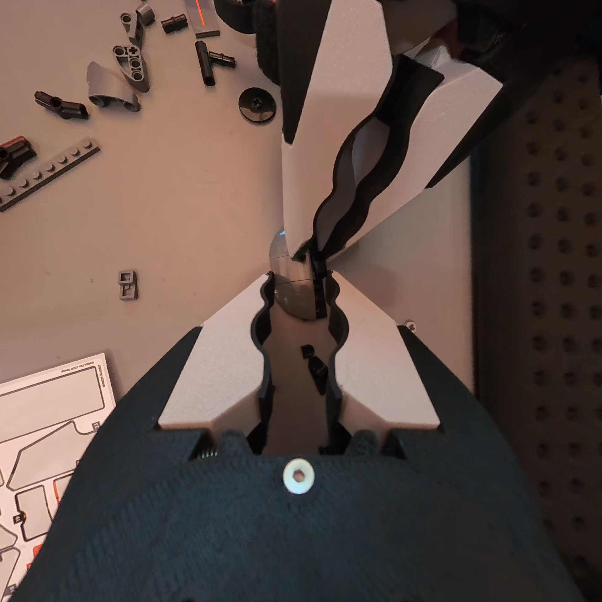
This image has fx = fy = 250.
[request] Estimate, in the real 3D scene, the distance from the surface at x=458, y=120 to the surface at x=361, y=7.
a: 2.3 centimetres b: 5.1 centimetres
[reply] b
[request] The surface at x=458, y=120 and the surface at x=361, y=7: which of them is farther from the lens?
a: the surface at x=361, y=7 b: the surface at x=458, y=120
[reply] b
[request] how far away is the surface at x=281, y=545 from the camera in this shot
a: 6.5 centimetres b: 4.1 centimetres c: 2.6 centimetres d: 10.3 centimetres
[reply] b
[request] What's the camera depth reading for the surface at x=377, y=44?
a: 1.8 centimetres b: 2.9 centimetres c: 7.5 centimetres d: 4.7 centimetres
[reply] c
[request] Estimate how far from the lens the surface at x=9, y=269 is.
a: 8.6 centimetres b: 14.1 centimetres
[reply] b
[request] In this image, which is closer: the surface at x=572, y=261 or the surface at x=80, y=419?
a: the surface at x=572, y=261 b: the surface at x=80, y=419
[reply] b
